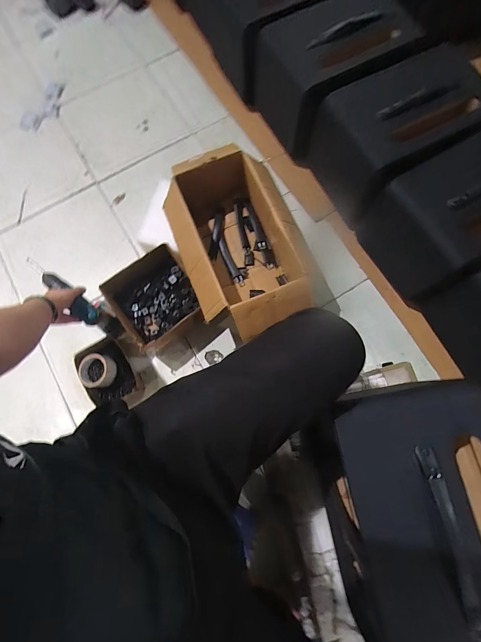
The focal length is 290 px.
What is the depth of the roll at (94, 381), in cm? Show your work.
Endpoints: (77, 371), (117, 370)
Physical size ≈ 11.6 cm
Size in the image = √((117 - 77)² + (371 - 370)²) = 40 px
Depth = focal length · physical size / size in the image = 290 · 11.6 / 40 = 84.1 cm
